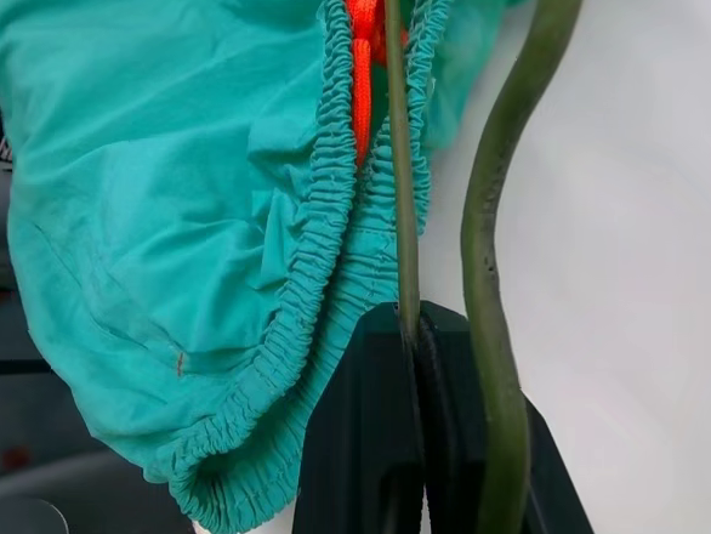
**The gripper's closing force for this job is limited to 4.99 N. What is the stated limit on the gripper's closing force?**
The closing force is limited to 4.99 N.

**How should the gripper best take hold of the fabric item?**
Gently pinch its gathered edge.

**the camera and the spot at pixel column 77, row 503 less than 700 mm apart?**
Yes

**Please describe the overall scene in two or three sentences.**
A teal fabric item with a gathered elastic edge and a bright orange cord lies on a white surface. Dark gripper fingers extend up from the bottom of the view, with greenish, cable-like strands running alongside them. Dark, indistinct objects are visible along the left edge.

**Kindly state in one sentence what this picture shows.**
The picture shows a close view of a dark gripper beside a crumpled teal garment-like item on a white surface.

